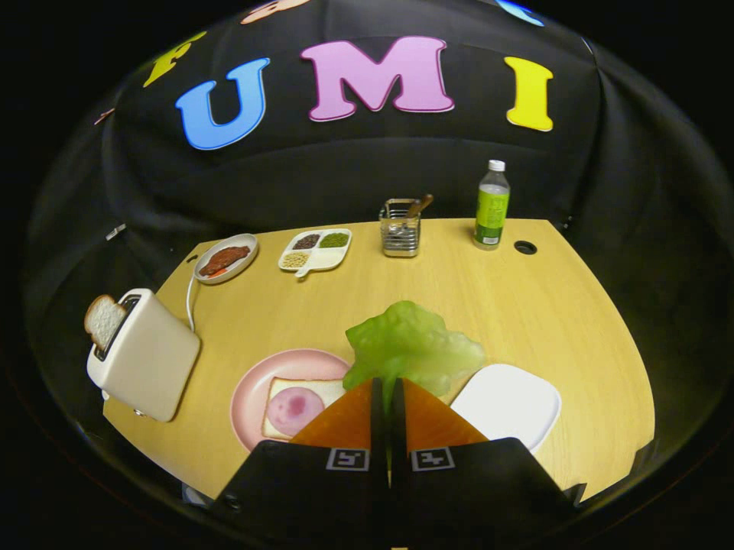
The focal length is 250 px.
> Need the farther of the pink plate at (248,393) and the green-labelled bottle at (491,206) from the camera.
Looks like the green-labelled bottle.
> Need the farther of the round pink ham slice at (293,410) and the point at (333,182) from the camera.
Looks like the point at (333,182).
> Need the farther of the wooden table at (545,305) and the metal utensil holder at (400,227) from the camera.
Looks like the metal utensil holder.
